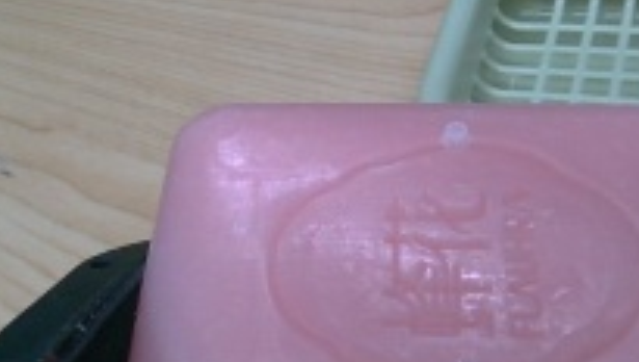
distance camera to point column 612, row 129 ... 0.08m
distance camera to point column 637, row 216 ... 0.07m
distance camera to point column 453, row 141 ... 0.08m
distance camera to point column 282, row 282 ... 0.08m
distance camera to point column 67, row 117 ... 0.26m
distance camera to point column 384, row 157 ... 0.08m
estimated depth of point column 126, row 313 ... 0.08m
